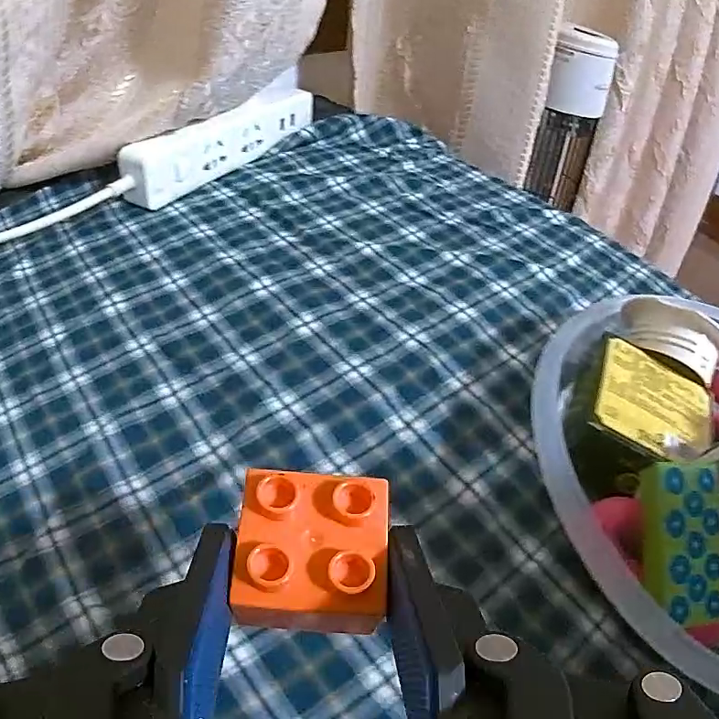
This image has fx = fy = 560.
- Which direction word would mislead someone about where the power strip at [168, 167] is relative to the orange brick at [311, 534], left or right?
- right
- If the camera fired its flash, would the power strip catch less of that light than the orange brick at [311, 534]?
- yes
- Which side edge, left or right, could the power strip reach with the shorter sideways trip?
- left
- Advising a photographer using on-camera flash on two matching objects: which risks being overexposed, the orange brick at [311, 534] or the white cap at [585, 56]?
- the orange brick
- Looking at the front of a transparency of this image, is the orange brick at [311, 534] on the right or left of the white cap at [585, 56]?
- left
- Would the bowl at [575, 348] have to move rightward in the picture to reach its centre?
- no
